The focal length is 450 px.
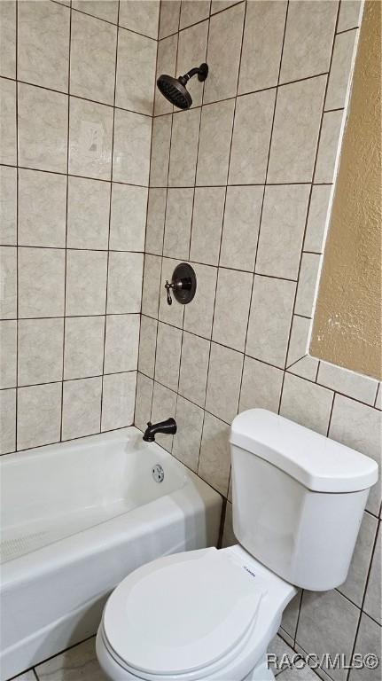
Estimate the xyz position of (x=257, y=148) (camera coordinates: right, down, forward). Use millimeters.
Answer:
(210, -607, 1412)

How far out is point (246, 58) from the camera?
1425 mm

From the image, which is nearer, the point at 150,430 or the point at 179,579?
the point at 179,579

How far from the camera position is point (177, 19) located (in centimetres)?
171

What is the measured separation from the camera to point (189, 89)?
167cm

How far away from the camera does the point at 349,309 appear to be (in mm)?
1204

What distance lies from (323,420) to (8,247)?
4.15 ft

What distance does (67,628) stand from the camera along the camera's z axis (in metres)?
1.40

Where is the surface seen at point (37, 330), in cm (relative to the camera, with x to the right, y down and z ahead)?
(-62, -4, 181)

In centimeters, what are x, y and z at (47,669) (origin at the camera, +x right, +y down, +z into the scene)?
(-44, 102, 138)

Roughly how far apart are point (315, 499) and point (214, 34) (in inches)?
60.2

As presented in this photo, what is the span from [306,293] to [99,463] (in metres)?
1.25

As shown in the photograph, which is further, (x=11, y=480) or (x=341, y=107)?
(x=11, y=480)

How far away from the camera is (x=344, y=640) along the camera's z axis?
1.29m

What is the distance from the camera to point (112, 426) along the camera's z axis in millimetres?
2135

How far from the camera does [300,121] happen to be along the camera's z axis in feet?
4.17

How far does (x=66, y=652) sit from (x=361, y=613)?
93 centimetres

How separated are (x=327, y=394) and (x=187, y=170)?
3.29ft

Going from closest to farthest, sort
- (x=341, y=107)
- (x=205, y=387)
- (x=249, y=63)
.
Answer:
1. (x=341, y=107)
2. (x=249, y=63)
3. (x=205, y=387)

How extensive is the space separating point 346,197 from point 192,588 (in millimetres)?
1105

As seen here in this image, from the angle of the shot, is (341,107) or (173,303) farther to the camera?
(173,303)

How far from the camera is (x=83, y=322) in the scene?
1.92 m

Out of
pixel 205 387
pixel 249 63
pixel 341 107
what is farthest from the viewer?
pixel 205 387
